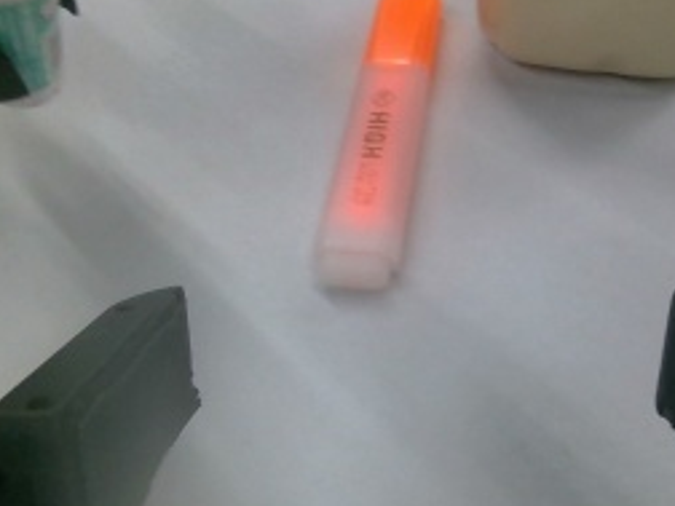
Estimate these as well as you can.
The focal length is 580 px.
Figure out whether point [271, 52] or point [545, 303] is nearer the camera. Point [545, 303]
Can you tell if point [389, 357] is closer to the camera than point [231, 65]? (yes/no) Yes
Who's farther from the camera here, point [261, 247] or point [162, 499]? Point [261, 247]
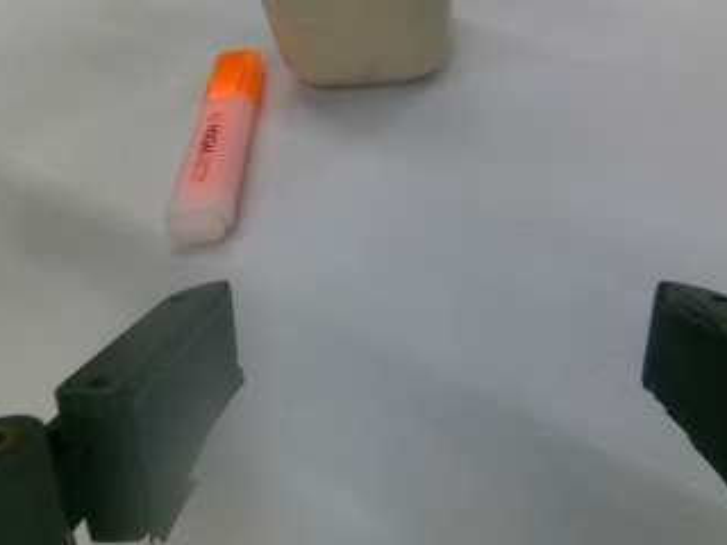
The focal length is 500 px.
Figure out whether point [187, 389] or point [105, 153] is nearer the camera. Point [187, 389]
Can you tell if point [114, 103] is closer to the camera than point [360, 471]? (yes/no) No
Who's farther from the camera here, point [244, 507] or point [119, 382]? Point [244, 507]
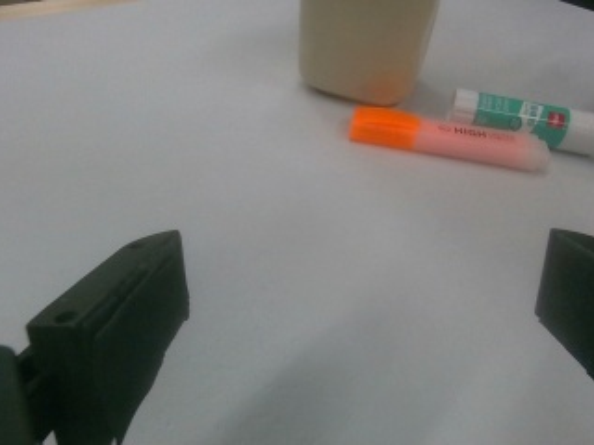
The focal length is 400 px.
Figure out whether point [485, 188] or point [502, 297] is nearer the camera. Point [502, 297]
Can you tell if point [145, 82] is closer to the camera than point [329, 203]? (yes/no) No
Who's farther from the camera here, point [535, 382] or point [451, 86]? Point [451, 86]
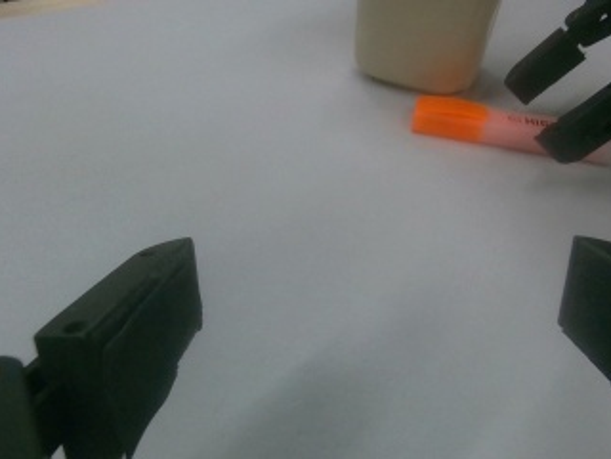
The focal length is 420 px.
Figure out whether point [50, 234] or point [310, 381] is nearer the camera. Point [310, 381]
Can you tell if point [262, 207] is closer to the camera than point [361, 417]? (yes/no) No
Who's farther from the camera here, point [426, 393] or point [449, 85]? Point [449, 85]
